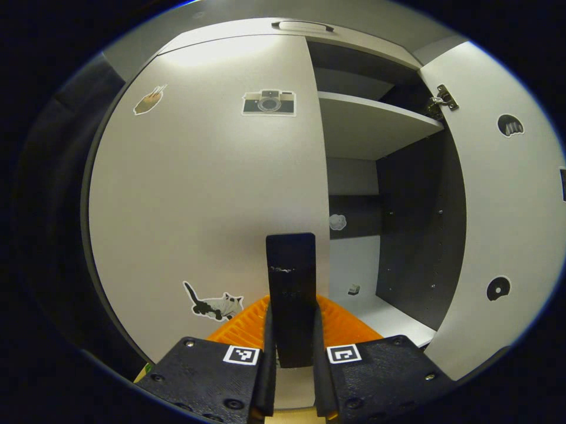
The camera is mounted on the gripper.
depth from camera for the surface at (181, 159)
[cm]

It's about 13 cm away.

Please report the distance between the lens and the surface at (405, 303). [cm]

Maybe 32 cm.

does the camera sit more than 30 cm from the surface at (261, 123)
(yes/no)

No.

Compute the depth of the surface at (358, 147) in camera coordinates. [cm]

Approximately 36 cm.

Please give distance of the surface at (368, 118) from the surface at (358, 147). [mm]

Approximately 136 mm.

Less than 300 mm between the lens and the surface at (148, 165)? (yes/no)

Yes.

